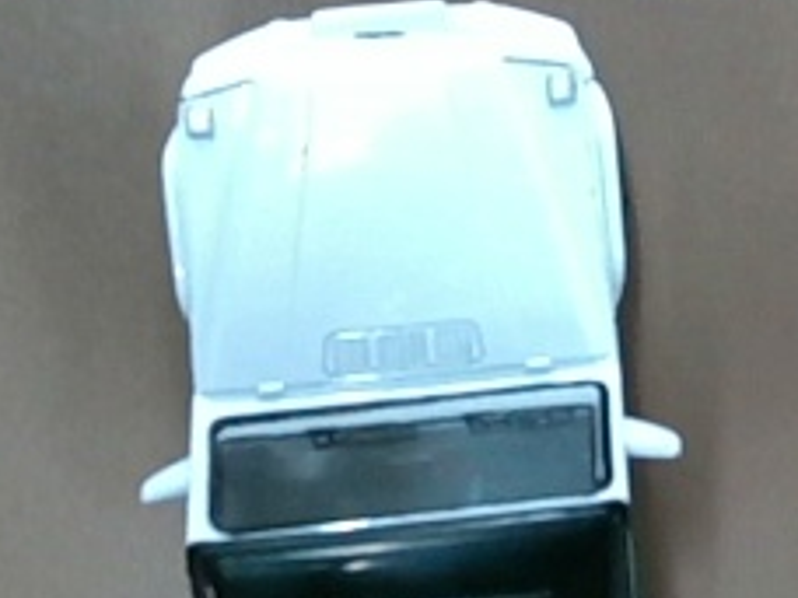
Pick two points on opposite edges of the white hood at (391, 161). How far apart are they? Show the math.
Actual span: about 4.4 cm
Edge pixels: (383, 6), (404, 390)
Span in the image = sqrt((404 - 383)^2 + (390 - 6)^2) = 385 px
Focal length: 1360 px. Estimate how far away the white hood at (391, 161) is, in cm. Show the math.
Depth = focal length * actual span / span in the image = 1360 * 4.4 / 385 = 15.5 cm
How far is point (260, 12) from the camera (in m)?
0.170
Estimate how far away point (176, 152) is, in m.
0.154
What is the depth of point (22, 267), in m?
0.173
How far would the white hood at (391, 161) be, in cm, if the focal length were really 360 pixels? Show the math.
Depth = focal length * actual span / span in the image = 360 * 4.4 / 385 = 4.1 cm
